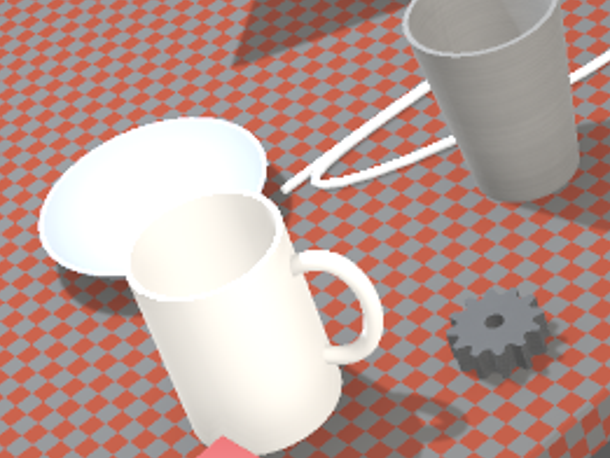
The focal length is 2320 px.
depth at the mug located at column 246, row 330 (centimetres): 113.7
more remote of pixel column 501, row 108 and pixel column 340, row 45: pixel column 340, row 45
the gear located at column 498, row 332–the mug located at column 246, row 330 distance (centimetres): 13.4
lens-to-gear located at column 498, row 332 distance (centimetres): 118.1
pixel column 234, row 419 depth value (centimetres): 117.3
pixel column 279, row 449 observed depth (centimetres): 118.6
